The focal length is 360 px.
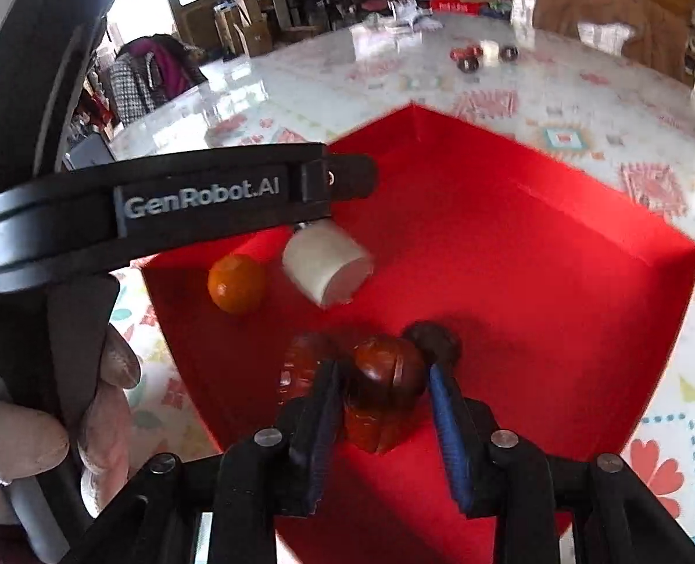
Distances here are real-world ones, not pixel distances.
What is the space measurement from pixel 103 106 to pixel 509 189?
3.82 m

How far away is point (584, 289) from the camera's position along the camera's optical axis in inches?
6.25

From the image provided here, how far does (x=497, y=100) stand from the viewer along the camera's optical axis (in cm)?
31.0

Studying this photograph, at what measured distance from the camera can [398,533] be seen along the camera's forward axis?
0.366 feet

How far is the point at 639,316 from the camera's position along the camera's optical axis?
141 millimetres

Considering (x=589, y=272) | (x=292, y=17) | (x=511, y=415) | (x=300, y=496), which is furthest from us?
(x=292, y=17)

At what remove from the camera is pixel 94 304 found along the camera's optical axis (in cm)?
8.4

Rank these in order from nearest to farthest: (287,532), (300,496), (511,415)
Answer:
(300,496), (287,532), (511,415)

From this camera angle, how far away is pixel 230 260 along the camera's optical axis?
18.4 centimetres

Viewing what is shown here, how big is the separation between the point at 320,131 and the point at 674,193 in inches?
12.75

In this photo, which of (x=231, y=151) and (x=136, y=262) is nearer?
(x=231, y=151)

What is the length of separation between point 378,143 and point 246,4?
14.403ft

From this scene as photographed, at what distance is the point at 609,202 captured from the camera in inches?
6.37

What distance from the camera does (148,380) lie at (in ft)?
0.60

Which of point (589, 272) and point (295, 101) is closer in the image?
point (589, 272)

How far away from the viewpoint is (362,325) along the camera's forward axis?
0.17m

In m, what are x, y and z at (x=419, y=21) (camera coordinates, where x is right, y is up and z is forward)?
(0.139, 0.552, 0.598)

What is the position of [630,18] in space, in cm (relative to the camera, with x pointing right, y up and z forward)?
(61.3, 59.8, 43.4)

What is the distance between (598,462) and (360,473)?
0.10 meters

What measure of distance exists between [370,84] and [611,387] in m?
0.40

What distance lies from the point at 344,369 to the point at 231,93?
1.672ft

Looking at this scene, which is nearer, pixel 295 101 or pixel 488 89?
pixel 488 89

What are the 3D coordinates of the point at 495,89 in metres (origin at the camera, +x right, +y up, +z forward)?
(0.159, 0.213, 0.326)
